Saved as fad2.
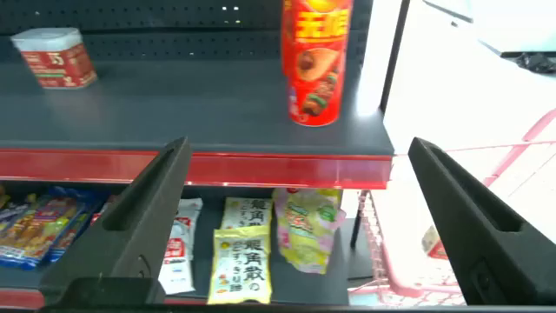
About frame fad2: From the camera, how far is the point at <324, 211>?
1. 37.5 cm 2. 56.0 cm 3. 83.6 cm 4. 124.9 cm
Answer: 2
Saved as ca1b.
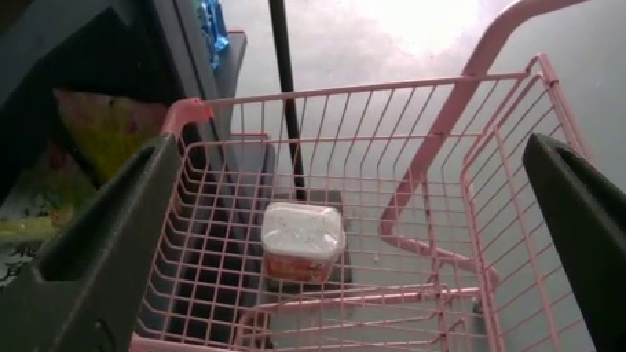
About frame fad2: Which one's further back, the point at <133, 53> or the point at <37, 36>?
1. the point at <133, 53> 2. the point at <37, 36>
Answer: 1
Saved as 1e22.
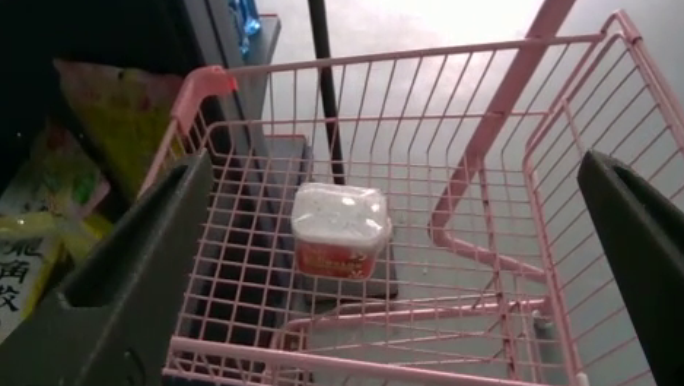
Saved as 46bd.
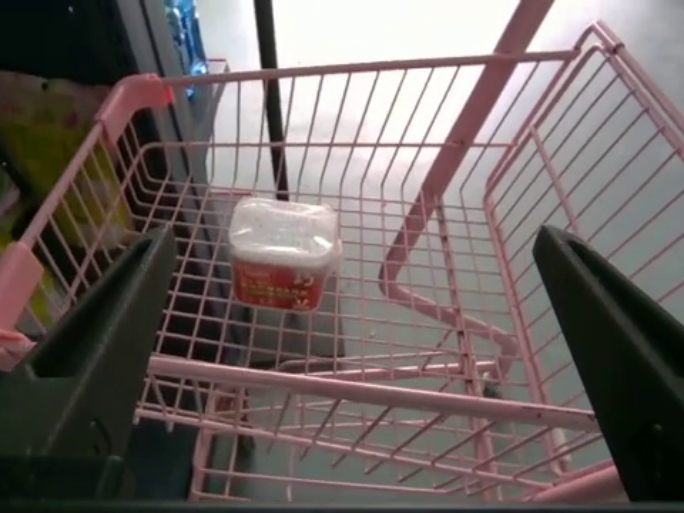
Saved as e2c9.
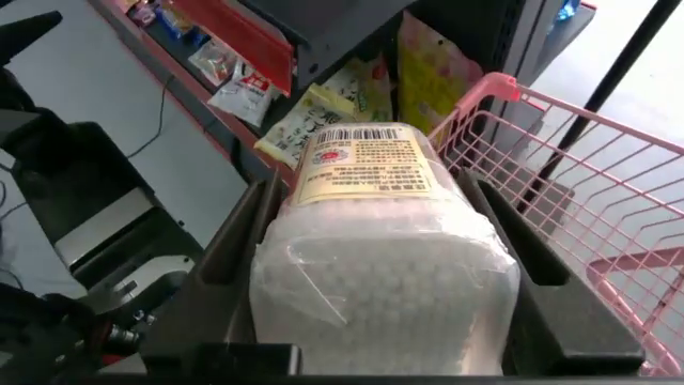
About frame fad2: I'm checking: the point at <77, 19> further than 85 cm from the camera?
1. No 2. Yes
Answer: 1
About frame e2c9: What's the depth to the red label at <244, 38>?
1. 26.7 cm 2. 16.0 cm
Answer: 1
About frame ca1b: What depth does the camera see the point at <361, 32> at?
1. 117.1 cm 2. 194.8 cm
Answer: 2
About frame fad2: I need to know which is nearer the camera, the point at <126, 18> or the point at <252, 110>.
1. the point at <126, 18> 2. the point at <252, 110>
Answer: 2
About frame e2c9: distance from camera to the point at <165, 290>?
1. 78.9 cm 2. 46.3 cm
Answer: 2
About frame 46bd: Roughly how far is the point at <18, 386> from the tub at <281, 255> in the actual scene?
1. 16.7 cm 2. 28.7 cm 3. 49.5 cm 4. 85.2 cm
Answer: 2
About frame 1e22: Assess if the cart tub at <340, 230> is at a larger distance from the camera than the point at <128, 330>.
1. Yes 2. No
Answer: 1
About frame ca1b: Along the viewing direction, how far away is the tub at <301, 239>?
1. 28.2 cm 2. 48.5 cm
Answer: 2
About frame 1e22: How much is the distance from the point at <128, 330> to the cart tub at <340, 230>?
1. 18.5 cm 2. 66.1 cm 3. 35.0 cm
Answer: 3
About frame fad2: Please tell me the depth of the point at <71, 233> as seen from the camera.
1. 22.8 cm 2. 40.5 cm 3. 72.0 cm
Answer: 3
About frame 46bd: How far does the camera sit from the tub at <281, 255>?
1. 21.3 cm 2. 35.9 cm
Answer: 2
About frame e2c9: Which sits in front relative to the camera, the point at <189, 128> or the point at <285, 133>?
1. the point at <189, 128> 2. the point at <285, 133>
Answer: 2
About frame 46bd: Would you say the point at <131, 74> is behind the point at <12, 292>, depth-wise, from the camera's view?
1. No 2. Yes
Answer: 2
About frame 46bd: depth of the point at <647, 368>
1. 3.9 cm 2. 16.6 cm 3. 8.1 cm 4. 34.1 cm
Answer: 3
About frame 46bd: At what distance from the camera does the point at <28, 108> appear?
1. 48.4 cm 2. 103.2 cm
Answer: 1
